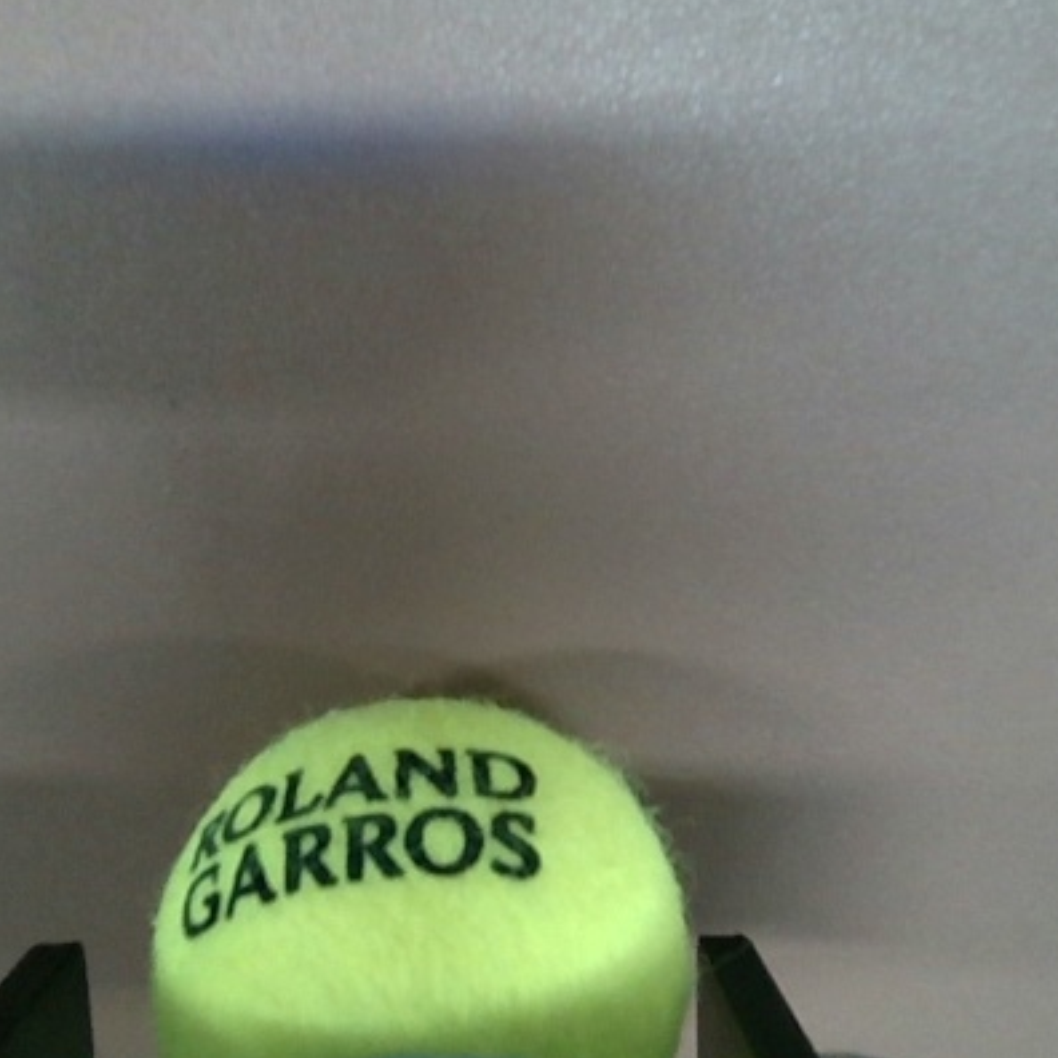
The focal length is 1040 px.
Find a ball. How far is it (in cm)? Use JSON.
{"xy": [423, 955], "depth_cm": 10.8}
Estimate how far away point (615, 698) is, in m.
0.151
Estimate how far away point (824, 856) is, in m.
0.161
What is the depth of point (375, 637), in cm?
14.9
